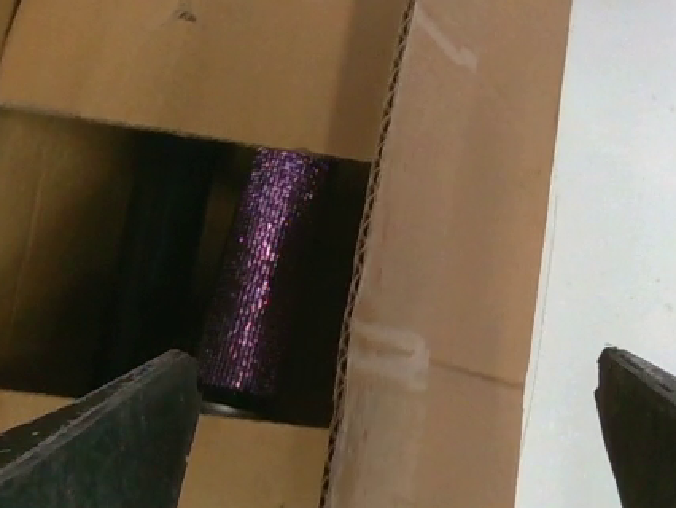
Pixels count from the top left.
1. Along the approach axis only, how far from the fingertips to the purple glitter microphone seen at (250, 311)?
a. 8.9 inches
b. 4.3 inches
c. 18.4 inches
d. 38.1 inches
b
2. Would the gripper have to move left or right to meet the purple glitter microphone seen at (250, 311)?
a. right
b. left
b
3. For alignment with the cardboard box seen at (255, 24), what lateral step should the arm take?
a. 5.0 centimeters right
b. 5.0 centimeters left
b
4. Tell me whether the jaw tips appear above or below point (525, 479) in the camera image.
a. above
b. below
a
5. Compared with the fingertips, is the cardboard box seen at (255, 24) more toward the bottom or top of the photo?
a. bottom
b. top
b
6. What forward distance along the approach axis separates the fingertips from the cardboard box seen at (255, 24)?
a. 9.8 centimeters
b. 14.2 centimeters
b
